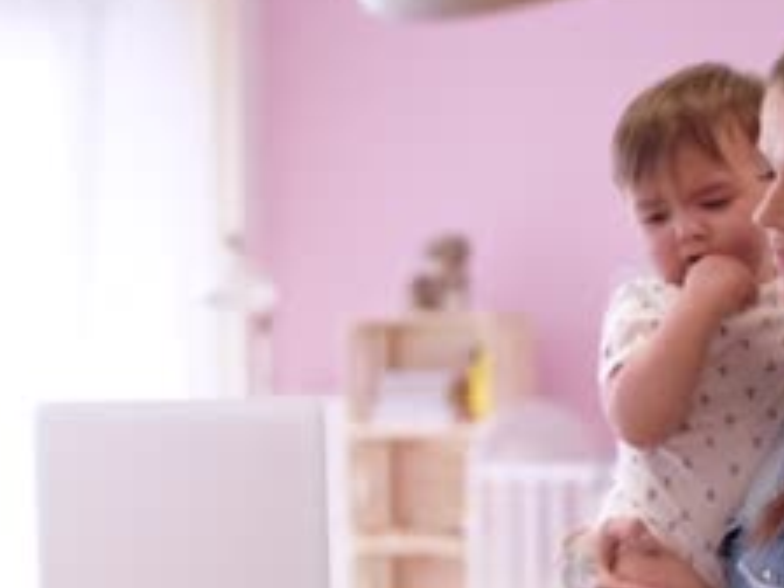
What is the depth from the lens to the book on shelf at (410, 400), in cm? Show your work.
Edge pixels: (371, 409), (460, 409)
True span across the view ≈ 23.2 cm
Span in the image = 460 − 371 = 89 px
Focal length ≈ 2170 px
Depth = focal length × true span / span in the image = 2170 × 23.2 / 89 = 565.7 cm
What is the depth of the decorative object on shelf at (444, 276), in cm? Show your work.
Edge pixels: (443, 233), (443, 310)
True span across the view ≈ 20.5 cm
Span in the image = 310 − 233 = 77 px
Depth = focal length × true span / span in the image = 2170 × 20.5 / 77 = 577.7 cm
